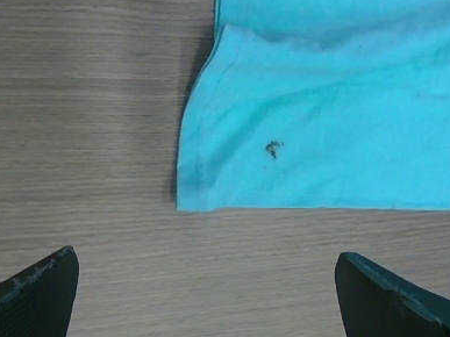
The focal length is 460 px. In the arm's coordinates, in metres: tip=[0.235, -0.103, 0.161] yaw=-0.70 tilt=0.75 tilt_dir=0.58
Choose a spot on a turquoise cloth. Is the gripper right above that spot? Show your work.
Turquoise cloth: pixel (399, 64)
Going straight down, the gripper lands at: (151, 192)
Offset right in the picture ≈ 0.174 m
Offset up in the picture ≈ 0.085 m
Picture right, in the arm's axes = (cos(yaw), sin(yaw)) = (cos(-0.70), sin(-0.70)) = (0.765, -0.644)
Picture up, in the arm's axes = (-sin(yaw), cos(yaw)) = (0.644, 0.765)
Move = offset right × picture right + offset up × picture up = 0.174 × (0.765, -0.644) + 0.085 × (0.644, 0.765) = (0.188, -0.047) m
Target = tip + move = (0.235, -0.103) + (0.188, -0.047) = (0.423, -0.150) m
Length of the move = √(0.188² + (-0.047)²) = 0.194 m
Lined up (within 0.02 m)? 0.194 ≥ 0.02, so no
